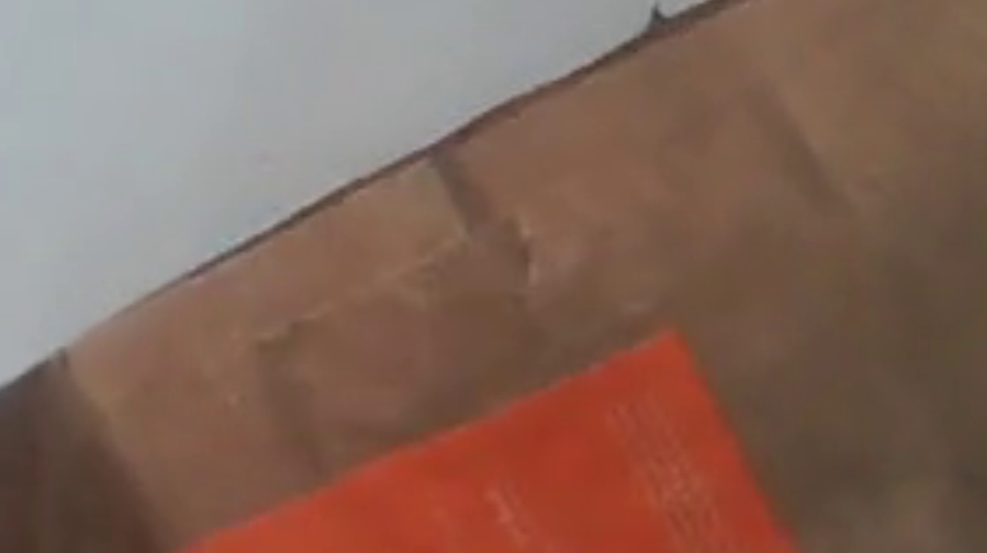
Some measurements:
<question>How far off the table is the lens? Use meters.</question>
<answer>About 0.231 m</answer>
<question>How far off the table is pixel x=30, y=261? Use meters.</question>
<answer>About 0.000 m</answer>
